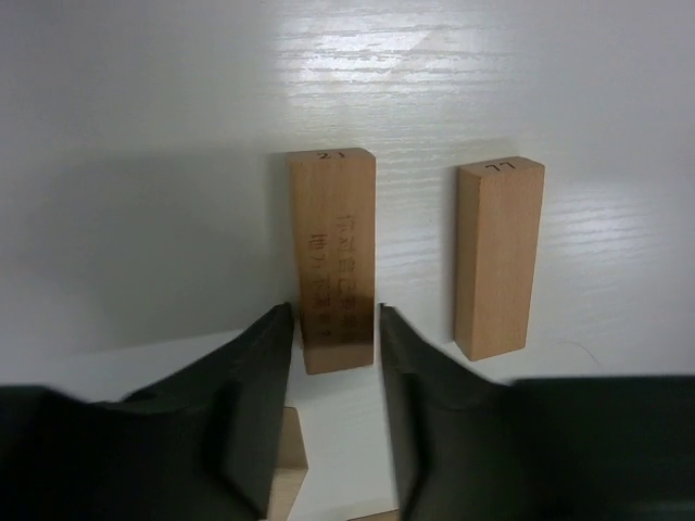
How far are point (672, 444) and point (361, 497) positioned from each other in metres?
0.20

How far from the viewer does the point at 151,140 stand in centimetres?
11.8

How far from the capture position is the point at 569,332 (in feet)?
0.63

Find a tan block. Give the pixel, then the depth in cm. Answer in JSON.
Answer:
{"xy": [330, 234], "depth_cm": 12.8}

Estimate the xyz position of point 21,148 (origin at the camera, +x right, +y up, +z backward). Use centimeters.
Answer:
(-8.7, 3.0, -11.1)

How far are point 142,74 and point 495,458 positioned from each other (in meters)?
0.12

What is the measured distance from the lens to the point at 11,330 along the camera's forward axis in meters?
0.13

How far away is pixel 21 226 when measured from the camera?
0.12 meters

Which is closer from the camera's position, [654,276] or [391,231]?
[391,231]

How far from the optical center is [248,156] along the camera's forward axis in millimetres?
126

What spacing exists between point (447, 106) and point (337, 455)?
0.15m

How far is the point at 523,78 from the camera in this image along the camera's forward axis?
5.38 inches

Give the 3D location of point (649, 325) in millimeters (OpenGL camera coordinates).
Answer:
(146, -31, -206)

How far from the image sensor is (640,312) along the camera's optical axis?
20.0 centimetres

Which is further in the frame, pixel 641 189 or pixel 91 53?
pixel 641 189

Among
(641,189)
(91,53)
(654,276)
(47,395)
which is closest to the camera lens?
(47,395)

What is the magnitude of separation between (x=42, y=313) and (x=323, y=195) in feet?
0.31

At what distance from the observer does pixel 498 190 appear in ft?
0.45
